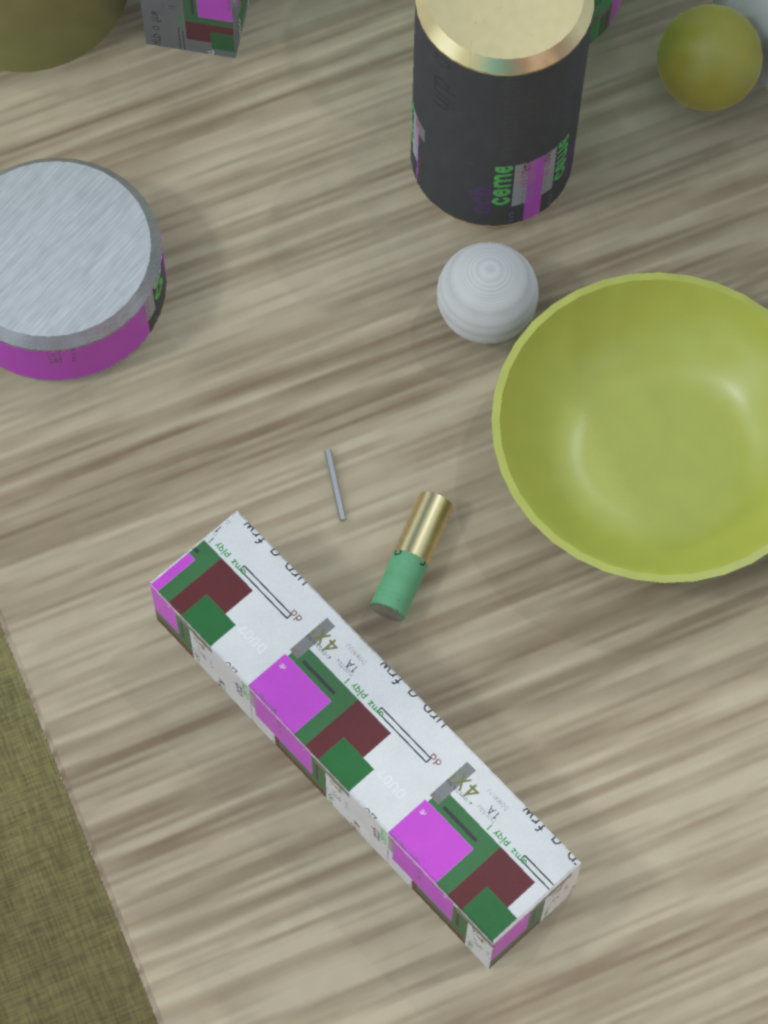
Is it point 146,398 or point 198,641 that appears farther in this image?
point 146,398

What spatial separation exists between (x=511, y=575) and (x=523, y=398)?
69 mm

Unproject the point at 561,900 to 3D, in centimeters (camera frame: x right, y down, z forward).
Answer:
(6.4, 14.1, 97.6)

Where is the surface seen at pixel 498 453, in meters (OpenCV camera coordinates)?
(0.043, -0.022, 1.014)

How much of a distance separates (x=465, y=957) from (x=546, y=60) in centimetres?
32.7

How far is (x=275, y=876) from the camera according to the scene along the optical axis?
983mm

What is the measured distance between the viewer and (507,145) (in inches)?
40.36

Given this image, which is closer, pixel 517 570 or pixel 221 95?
pixel 517 570

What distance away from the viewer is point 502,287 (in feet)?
3.395

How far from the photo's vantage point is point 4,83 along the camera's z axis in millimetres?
1113

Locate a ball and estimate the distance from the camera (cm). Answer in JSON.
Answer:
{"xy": [487, 293], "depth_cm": 103.4}

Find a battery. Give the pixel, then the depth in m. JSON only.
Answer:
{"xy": [411, 556], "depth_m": 1.017}

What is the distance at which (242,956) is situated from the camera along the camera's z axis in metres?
0.971

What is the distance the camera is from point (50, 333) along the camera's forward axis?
1.029 m

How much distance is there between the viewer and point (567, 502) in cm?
103.3

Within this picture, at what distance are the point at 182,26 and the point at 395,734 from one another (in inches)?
12.74

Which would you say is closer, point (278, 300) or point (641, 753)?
point (641, 753)

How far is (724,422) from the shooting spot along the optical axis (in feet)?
3.447

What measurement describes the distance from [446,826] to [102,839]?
13.1 centimetres
